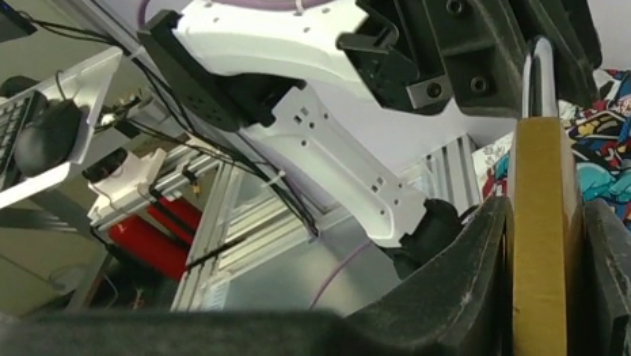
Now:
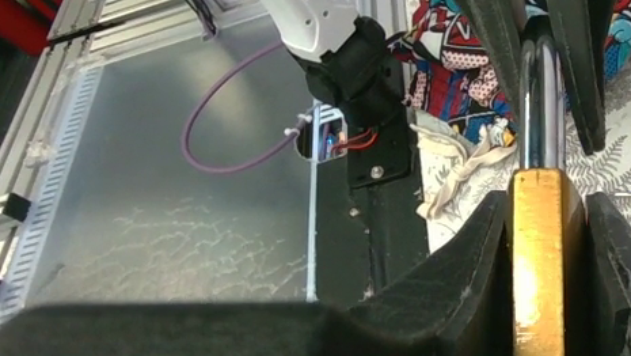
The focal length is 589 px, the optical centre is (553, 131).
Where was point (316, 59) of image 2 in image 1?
[397, 244]
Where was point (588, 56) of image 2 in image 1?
moved
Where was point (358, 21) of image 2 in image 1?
[428, 202]
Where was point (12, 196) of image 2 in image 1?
out of view
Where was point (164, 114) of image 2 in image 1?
hidden
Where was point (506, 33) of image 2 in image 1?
moved
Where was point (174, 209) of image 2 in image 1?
out of view
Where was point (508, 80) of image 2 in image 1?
moved
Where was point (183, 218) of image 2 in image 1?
out of view
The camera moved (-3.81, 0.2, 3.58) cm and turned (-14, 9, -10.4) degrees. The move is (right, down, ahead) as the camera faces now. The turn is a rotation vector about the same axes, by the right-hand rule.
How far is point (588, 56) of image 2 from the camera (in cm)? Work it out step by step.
Same point in image 1: it moved, so can't triangulate
Depth by eye ≈ 13.1 cm
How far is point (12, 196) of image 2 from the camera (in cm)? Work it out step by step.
Same point in image 1: out of view, so can't triangulate
Depth by eye ≈ 71.3 cm
